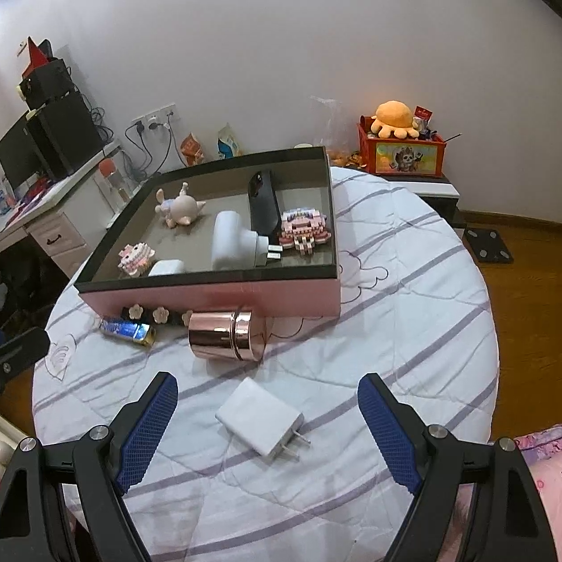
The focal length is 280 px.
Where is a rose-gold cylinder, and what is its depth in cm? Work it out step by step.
Location: (225, 336)
Edge pixels: (226, 311), (226, 358)
Size in pixels = 358 - 311 = 47 px
True size ~ 3.6 cm
Distance from the camera = focal length * true size / size in pixels = 280 * 3.6 / 47 = 21.4 cm
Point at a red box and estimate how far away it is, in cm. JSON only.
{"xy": [403, 151], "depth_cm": 80.5}
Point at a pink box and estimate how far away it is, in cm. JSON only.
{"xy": [209, 298], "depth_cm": 23.4}
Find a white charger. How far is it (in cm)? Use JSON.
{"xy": [260, 421], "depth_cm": 17.1}
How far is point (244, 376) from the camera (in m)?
0.216
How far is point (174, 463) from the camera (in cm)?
17.8
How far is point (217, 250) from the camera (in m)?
0.244
